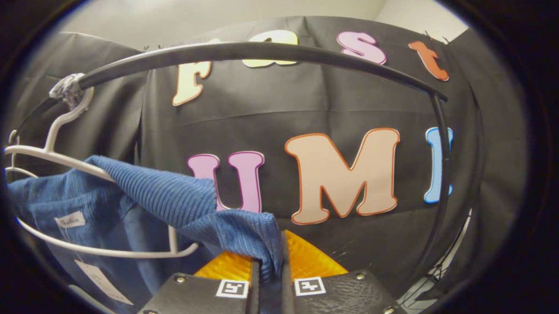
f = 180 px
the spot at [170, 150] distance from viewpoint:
569 mm
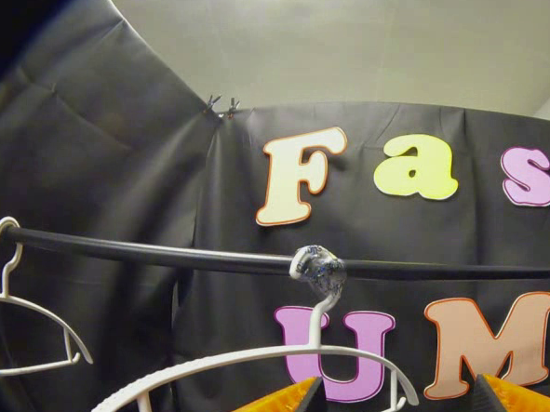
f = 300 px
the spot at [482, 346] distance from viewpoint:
339 mm
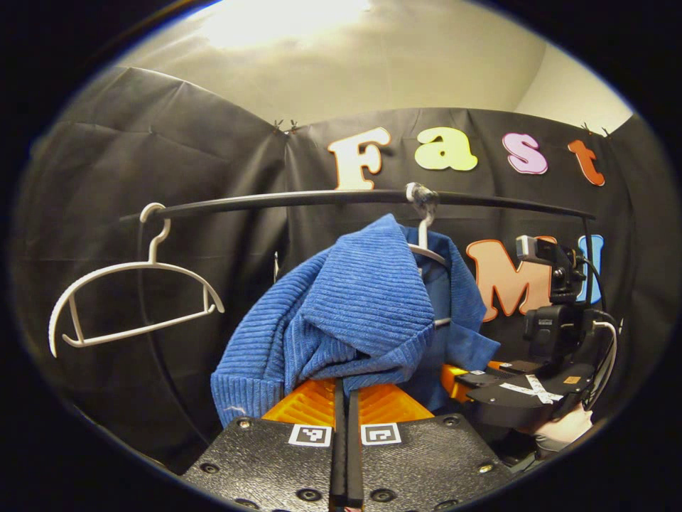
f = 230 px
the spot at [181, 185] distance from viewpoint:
522 mm
